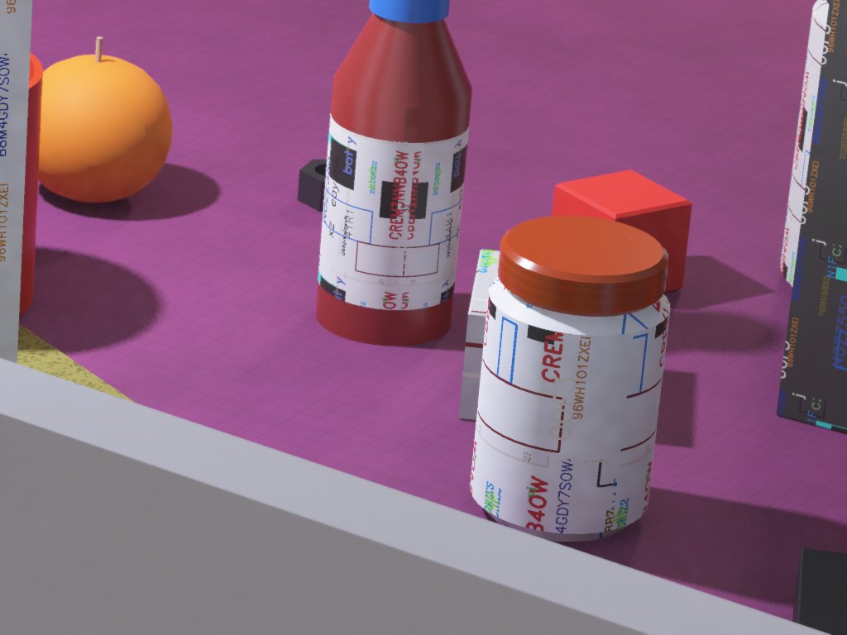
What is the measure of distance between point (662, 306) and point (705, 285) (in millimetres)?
242

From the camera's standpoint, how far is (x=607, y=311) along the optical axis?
1269 mm

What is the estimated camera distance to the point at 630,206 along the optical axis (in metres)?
1.497

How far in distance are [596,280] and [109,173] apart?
0.328 m

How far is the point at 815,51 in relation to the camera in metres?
1.489

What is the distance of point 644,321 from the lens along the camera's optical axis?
127.9 cm

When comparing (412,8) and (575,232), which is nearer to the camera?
(575,232)

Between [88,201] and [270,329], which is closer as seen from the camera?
[270,329]

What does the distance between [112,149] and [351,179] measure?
14.1cm

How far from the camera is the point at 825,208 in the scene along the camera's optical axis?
1.381m

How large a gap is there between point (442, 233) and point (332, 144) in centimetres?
5.4

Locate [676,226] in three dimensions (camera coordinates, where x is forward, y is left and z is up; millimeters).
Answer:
(1508, -100, 36)

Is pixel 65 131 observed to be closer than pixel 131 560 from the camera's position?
No

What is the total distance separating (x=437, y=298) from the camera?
57.10 inches

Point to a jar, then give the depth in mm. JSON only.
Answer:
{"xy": [571, 378], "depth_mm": 1275}

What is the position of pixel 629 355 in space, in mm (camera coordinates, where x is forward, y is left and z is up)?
(1277, -69, -13)

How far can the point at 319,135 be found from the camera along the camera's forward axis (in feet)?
5.429

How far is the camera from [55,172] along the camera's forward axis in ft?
5.036
